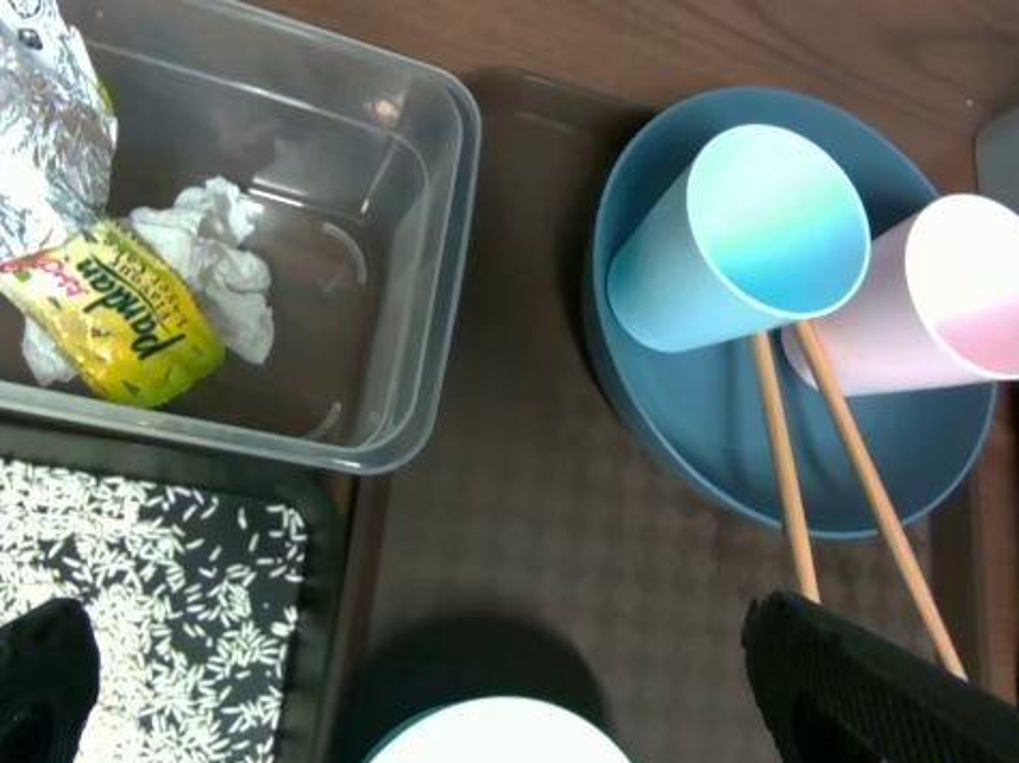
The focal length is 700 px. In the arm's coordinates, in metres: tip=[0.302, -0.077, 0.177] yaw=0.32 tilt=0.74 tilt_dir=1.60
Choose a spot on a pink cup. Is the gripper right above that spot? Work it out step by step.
Pink cup: at (981, 328)
Going straight down, the gripper lands at: (291, 586)
Error right in the image: about 0.278 m
Error up in the image: about 0.108 m
Image right, in the arm's axes = (cos(yaw), sin(yaw)) = (cos(0.32), sin(0.32)) = (0.949, 0.315)
Image up, in the arm's axes = (-sin(yaw), cos(yaw)) = (-0.315, 0.949)
Move = error right * image right + error up * image up = 0.278 * (0.949, 0.315) + 0.108 * (-0.315, 0.949) = (0.230, 0.190) m
New position = tip + move = (0.302, -0.077) + (0.230, 0.190) = (0.532, 0.113) m
Length of the move = sqrt(0.230^2 + 0.190^2) = 0.298 m
Lined up (within 0.02 m)? 0.298 >= 0.02, so no
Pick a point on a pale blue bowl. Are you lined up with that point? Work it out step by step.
Pale blue bowl: at (681, 395)
Going straight down, the gripper lands at: (291, 586)
Error right in the image: about 0.173 m
Error up in the image: about 0.086 m
Image right, in the arm's axes = (cos(yaw), sin(yaw)) = (cos(0.32), sin(0.32)) = (0.949, 0.315)
Image up, in the arm's axes = (-sin(yaw), cos(yaw)) = (-0.315, 0.949)
Move = error right * image right + error up * image up = 0.173 * (0.949, 0.315) + 0.086 * (-0.315, 0.949) = (0.137, 0.136) m
New position = tip + move = (0.302, -0.077) + (0.137, 0.136) = (0.439, 0.059) m
Length of the move = sqrt(0.137^2 + 0.136^2) = 0.193 m
Lined up (within 0.02 m)? 0.193 >= 0.02, so no
